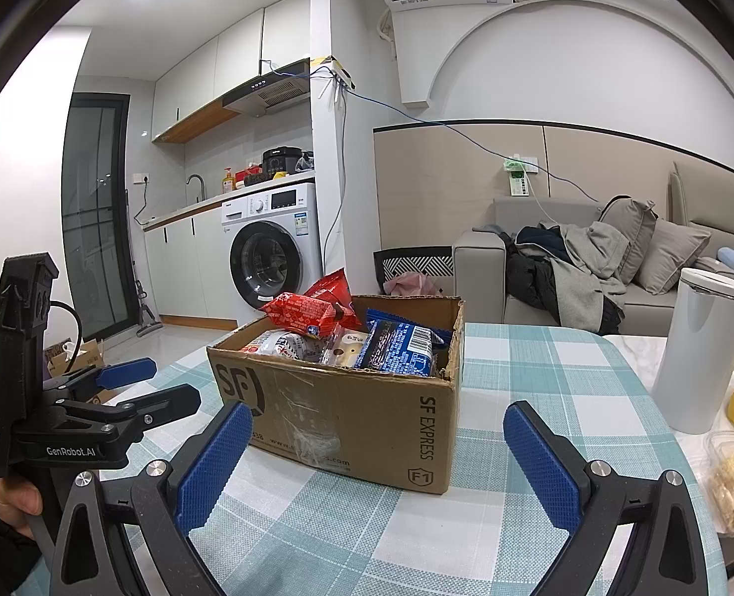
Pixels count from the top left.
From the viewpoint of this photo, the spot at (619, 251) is 1.10 meters away.
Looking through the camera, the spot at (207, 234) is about 1.86 meters away.
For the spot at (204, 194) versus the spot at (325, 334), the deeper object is the spot at (204, 194).
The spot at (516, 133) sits 1.88 meters from the camera.
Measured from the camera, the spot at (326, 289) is 0.33 meters away.
